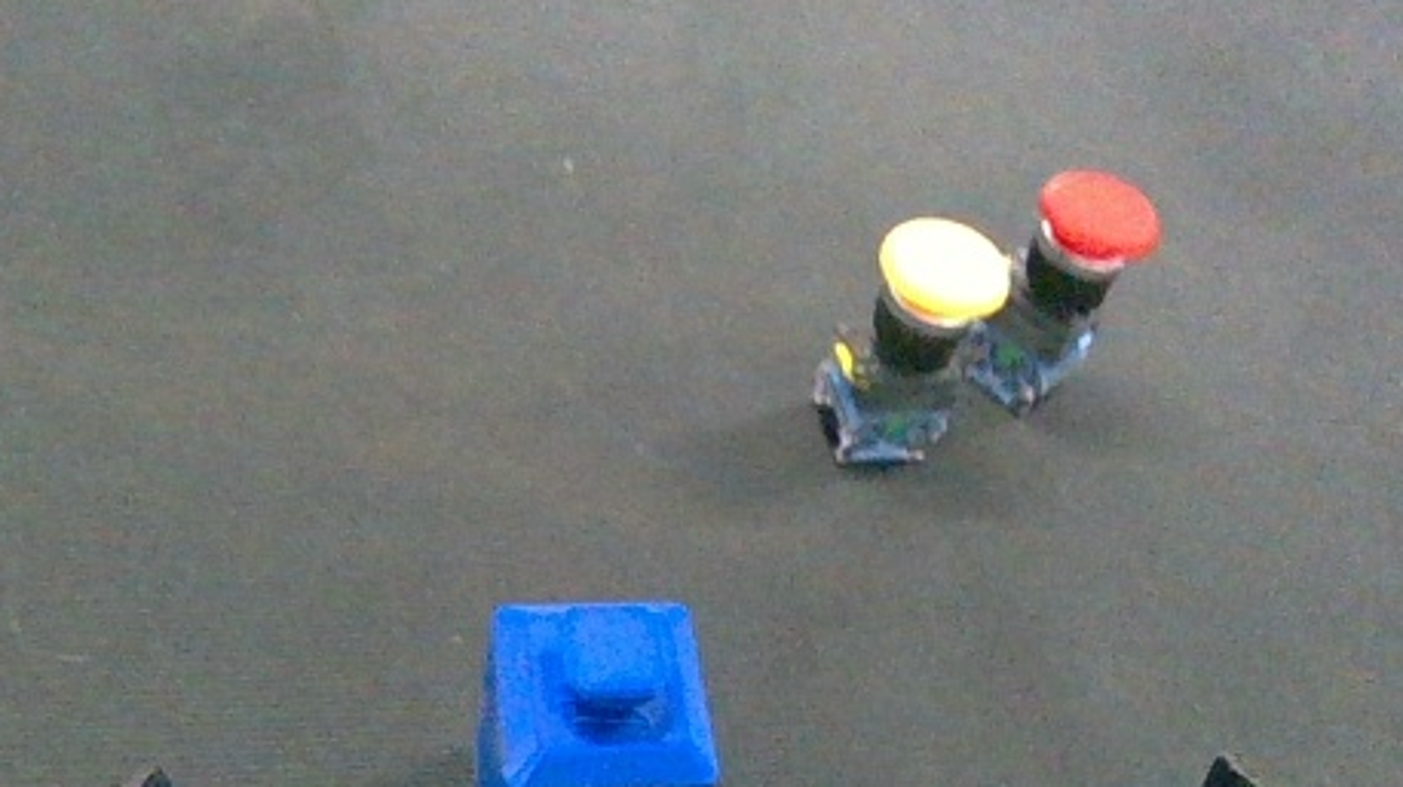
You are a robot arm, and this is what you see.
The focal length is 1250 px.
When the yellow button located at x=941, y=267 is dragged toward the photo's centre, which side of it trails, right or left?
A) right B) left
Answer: A
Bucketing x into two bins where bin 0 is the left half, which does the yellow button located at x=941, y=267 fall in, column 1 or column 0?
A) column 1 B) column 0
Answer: A
